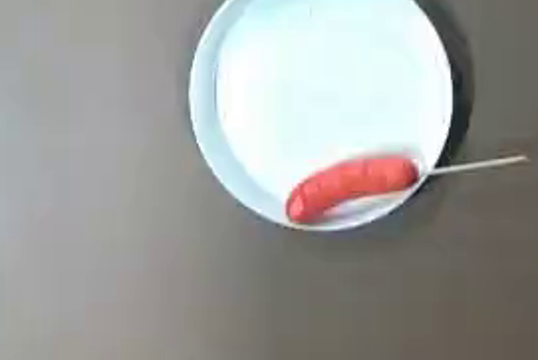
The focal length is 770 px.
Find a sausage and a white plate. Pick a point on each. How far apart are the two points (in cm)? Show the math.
Sausage: pixel (354, 180), depth ≈ 54.1 cm
White plate: pixel (320, 70), depth ≈ 54.4 cm
Gap in the image plane ≈ 8.1 cm
Depth gap = 54.4 − 54.1 = 0.3 cm
Distance = √(gap in the image plane² + depth gap²) = √(8.1² + 0.3²) = 8.1 cm
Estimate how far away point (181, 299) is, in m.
0.605
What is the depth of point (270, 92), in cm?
55.0
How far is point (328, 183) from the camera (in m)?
0.544
